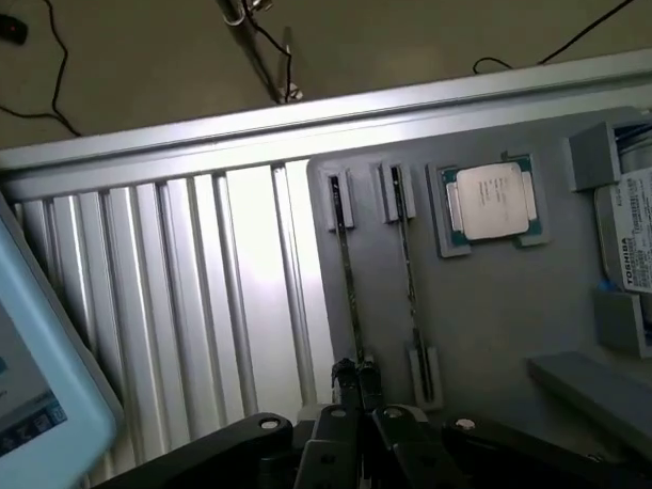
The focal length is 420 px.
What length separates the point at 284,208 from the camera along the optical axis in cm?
27.2

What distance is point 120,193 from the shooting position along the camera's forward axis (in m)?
0.275

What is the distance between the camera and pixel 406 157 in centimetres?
26.1

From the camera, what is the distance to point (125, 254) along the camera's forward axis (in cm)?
27.5

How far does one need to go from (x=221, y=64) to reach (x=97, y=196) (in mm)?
968

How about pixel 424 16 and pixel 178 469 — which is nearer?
pixel 178 469

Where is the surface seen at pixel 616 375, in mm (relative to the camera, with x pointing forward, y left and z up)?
(212, -148, -67)

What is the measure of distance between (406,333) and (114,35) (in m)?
1.242

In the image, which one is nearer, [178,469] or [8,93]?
[178,469]

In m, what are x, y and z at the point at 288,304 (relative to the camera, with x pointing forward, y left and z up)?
(0.270, 0.024, -0.039)

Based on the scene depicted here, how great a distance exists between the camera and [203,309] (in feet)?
0.892

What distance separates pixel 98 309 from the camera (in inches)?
10.80

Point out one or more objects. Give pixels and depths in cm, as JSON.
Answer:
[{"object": "square silver processor", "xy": [490, 201], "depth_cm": 24.5}, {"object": "table", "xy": [213, 302], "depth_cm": 27.1}, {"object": "grey holder", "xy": [445, 234], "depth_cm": 25.0}, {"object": "ram stick", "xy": [346, 272], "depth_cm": 25.7}, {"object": "labelled drive", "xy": [641, 243], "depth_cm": 21.1}]

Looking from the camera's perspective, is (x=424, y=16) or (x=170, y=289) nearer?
(x=170, y=289)

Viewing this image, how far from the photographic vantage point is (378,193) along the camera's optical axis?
26.0 cm

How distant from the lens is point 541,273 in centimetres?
25.5

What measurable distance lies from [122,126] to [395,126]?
1085 mm

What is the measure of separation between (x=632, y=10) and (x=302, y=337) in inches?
51.72
